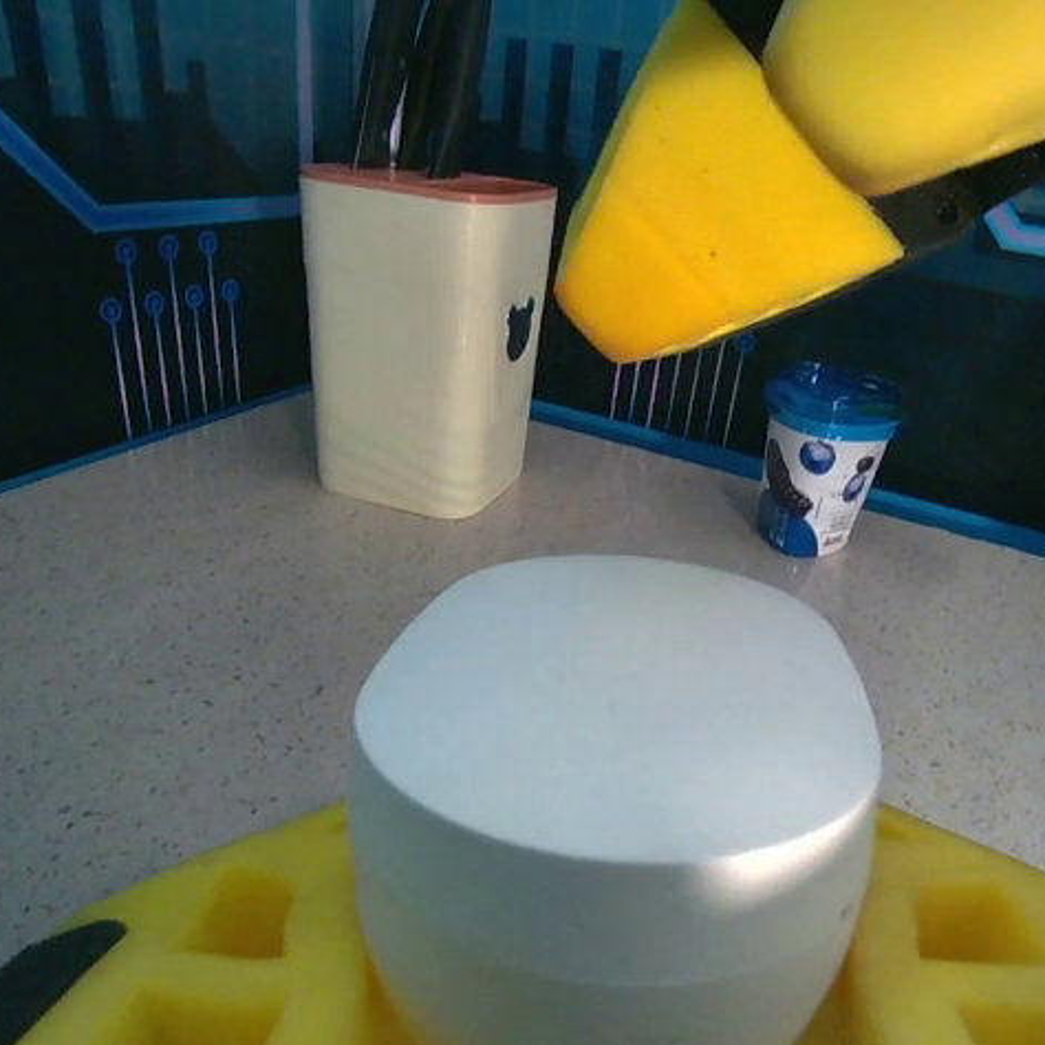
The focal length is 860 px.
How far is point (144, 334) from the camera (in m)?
0.630
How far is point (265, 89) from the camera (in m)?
0.668
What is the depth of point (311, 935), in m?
0.059
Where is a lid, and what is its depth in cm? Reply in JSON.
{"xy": [613, 686], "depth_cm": 6.2}
